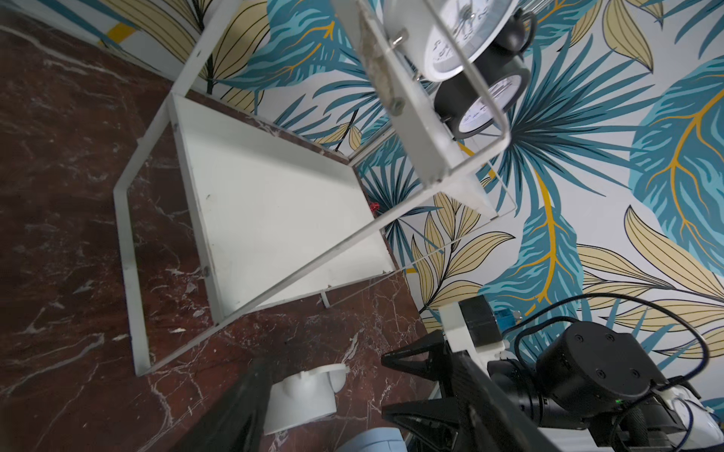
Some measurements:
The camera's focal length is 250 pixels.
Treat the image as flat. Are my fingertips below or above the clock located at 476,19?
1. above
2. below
2
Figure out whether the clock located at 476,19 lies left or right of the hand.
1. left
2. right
2
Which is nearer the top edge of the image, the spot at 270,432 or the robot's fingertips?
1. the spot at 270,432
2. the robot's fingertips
2
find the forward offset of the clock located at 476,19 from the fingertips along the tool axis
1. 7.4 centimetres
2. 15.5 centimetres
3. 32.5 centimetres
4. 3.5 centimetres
2
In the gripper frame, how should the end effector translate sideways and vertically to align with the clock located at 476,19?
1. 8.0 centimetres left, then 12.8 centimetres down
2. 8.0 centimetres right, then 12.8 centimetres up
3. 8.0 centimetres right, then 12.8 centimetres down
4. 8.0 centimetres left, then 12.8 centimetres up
2
